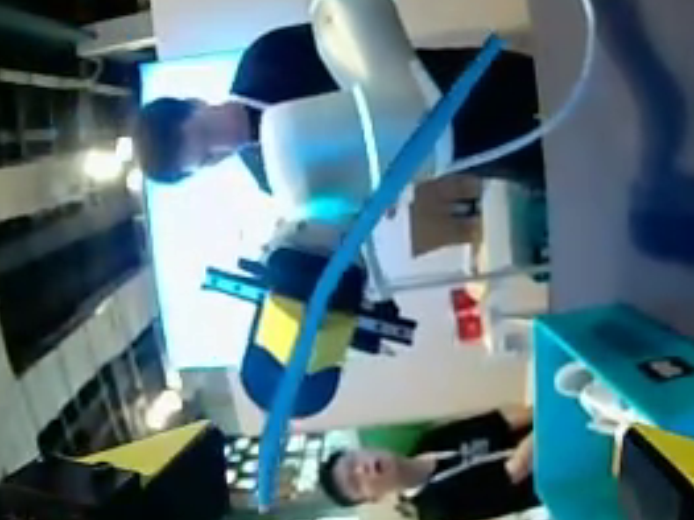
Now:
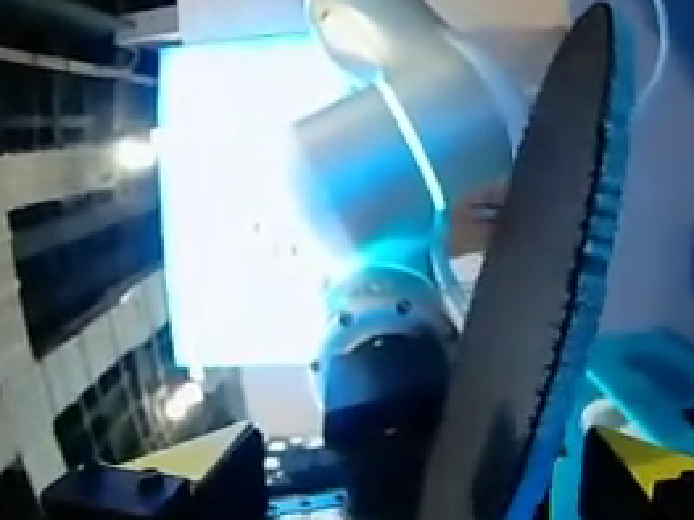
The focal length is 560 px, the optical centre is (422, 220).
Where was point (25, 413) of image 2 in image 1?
[8, 430]
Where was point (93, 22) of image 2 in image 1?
[56, 34]
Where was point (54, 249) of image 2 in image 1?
[26, 265]
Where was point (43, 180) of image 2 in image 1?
[13, 196]
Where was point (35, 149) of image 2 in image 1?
[3, 164]
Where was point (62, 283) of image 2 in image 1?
[36, 299]
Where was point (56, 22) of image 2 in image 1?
[20, 36]
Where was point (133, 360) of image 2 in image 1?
[110, 371]
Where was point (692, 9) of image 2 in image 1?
[631, 28]
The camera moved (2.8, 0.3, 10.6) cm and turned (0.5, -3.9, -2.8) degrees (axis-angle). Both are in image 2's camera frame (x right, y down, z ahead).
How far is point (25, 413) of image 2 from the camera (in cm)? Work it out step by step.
In image 1: (8, 430)
Lens distortion: too large to triangulate
Depth by eye ≈ 383.3 cm
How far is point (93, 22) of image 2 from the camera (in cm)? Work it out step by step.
In image 1: (56, 34)
Lens distortion: too large to triangulate
Depth by eye ≈ 470.2 cm
